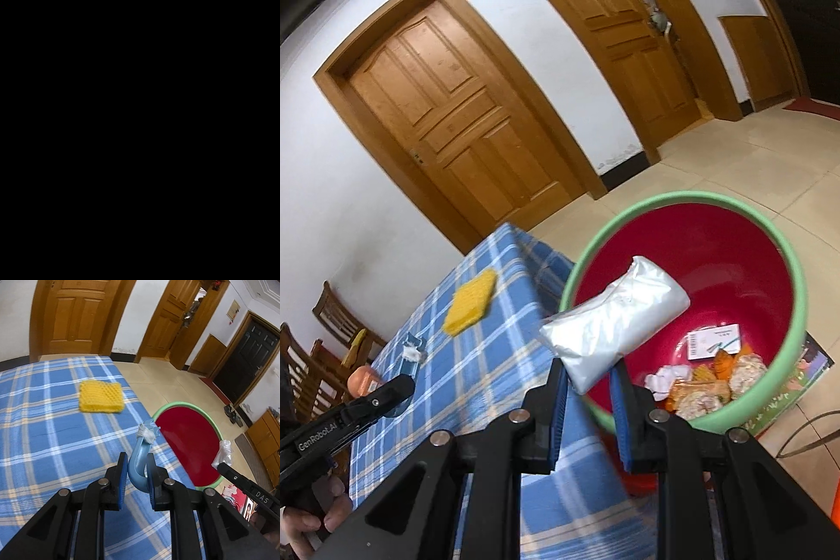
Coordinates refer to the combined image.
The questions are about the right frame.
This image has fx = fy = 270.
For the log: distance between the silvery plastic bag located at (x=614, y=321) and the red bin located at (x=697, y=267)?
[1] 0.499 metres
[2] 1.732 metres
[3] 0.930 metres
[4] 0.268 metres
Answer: [4]
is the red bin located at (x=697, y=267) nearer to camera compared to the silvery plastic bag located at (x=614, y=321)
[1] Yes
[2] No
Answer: [2]
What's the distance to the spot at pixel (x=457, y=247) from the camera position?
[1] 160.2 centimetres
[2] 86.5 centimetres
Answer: [1]
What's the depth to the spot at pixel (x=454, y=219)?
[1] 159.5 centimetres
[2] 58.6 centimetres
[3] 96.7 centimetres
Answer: [1]
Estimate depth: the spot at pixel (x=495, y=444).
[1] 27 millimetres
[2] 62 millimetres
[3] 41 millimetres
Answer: [2]
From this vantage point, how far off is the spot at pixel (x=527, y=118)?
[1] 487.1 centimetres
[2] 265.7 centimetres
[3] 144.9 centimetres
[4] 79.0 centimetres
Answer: [3]
